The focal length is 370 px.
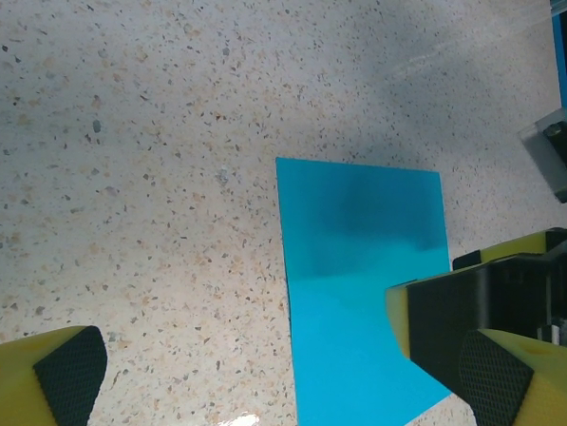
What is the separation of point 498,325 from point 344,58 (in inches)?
7.97

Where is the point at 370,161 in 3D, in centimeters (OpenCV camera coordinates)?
(6.5, -3.9, 27.7)

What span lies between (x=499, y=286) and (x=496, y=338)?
81 millimetres

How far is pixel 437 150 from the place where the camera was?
1.119 feet

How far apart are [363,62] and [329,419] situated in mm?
250

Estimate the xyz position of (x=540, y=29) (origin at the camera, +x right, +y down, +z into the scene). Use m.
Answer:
(0.412, -0.293, 0.592)

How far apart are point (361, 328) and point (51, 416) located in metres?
0.207

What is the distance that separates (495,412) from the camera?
0.080m

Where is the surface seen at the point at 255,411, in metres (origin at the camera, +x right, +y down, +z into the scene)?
(-0.015, 0.103, 0.192)

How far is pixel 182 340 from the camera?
172 millimetres

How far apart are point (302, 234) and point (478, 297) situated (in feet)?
0.337

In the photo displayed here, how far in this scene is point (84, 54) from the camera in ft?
0.514

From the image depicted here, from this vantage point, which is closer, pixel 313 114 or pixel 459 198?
pixel 313 114

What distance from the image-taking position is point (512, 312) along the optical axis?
150 mm

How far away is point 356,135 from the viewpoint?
26.9 centimetres

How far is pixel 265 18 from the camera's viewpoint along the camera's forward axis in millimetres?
225

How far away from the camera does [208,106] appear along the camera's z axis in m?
0.194

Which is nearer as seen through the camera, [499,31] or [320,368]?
[320,368]

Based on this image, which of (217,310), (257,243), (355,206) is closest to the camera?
(217,310)

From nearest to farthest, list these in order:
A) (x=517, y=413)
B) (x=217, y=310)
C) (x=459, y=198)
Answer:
(x=517, y=413)
(x=217, y=310)
(x=459, y=198)

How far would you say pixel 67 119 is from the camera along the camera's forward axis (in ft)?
0.494

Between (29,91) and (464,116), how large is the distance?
382mm
